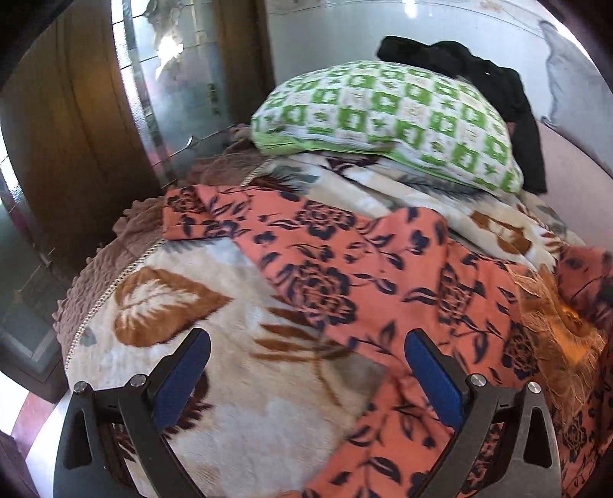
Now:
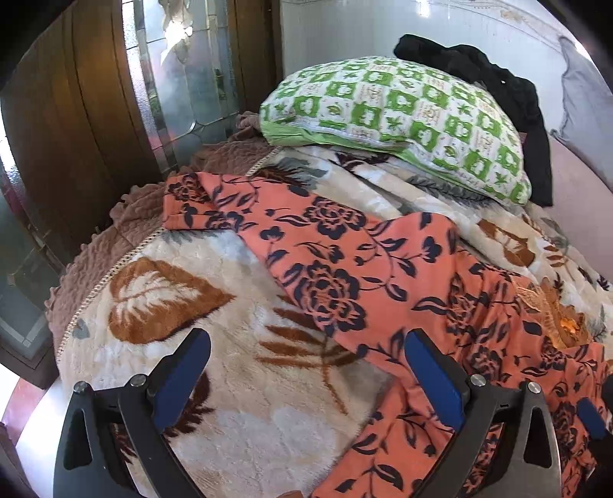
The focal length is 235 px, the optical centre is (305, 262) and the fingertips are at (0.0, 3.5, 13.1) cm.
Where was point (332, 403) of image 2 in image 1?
[326, 395]
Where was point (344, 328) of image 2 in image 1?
[335, 322]
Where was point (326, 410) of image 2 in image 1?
[320, 402]
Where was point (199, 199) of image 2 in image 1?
[196, 209]
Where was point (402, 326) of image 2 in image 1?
[393, 318]
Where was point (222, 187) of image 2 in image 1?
[218, 197]
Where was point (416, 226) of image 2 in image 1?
[403, 221]
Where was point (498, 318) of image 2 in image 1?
[495, 306]
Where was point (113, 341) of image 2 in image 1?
[118, 346]
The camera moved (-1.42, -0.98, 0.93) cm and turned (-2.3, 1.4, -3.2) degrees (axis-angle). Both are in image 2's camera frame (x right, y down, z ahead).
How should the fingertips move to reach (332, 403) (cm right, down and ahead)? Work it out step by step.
Match in image 1: (326, 395)
Lens distortion: too large to triangulate
Depth by eye ~ 15.1 cm
Right of the camera ~ 2.0 cm
Down from the camera ~ 10.5 cm
Offset = (right, down, depth) - fingertips = (2.0, 10.5, 15.1) - (0.0, 3.5, 13.1) = (2.0, 7.0, 2.0) cm
Between the fingers? no
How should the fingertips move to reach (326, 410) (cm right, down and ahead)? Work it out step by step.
Match in image 1: (320, 402)
Lens distortion: too large to triangulate
Depth by eye ~ 14.7 cm
Right of the camera ~ 1.5 cm
Down from the camera ~ 10.8 cm
Offset = (right, down, depth) - fingertips = (1.5, 10.8, 14.7) - (0.0, 3.5, 13.1) = (1.5, 7.3, 1.6) cm
Between the fingers? no
